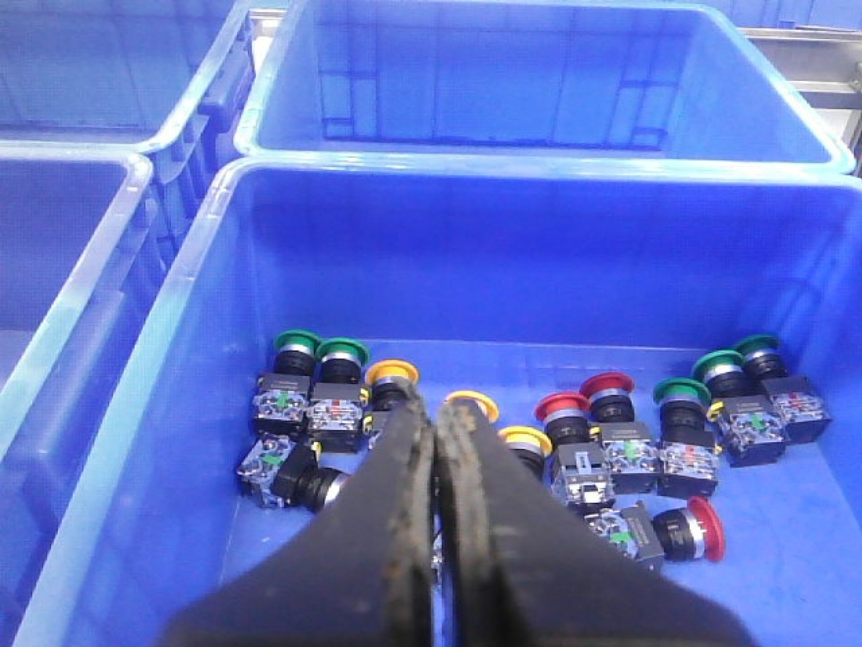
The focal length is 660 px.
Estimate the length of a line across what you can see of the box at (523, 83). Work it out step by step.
Physical size ≈ 42.5 cm
Edges: (257, 78), (792, 89)
Size in pixels = √((792 − 257)² + (89 − 78)²) = 535 px
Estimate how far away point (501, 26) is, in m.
0.674
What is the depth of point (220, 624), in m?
0.052
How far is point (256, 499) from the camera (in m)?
0.413
